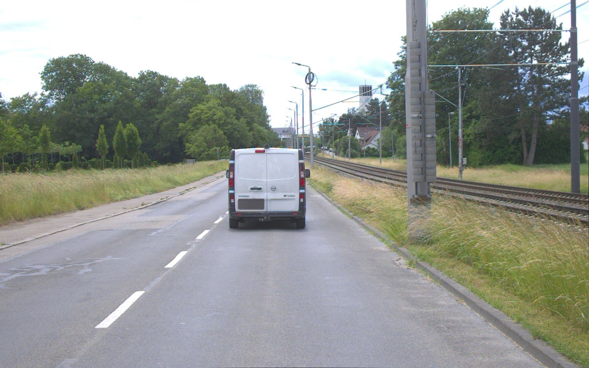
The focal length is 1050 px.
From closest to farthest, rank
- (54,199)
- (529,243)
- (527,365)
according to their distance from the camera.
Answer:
(527,365)
(529,243)
(54,199)

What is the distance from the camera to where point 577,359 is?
7.66 m

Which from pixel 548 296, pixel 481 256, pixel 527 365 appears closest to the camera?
pixel 527 365

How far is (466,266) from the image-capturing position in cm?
1468

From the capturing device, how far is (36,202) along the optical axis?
32.7 m

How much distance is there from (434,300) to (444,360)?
12.4 feet

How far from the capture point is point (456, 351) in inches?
350

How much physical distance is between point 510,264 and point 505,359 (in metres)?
3.74

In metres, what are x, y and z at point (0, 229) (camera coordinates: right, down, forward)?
(-7.40, 1.24, 26.65)

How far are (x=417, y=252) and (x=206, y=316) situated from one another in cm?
715

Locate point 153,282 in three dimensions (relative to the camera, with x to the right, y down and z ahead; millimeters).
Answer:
(-1899, 1385, 14348)

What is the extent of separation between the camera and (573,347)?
8159 millimetres

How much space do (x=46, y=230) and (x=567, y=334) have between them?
19.7 m

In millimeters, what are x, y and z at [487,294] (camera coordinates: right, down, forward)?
(2204, 1279, 11858)

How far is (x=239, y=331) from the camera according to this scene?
1001cm

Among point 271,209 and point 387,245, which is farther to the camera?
point 271,209

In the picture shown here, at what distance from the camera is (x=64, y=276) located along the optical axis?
1548 centimetres

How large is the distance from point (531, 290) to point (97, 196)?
106 ft

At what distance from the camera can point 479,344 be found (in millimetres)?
9218

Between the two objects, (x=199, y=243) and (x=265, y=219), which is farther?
(x=265, y=219)

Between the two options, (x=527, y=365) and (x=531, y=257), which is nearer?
(x=527, y=365)

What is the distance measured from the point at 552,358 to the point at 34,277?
9.46m

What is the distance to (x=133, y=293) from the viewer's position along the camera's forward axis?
13109mm
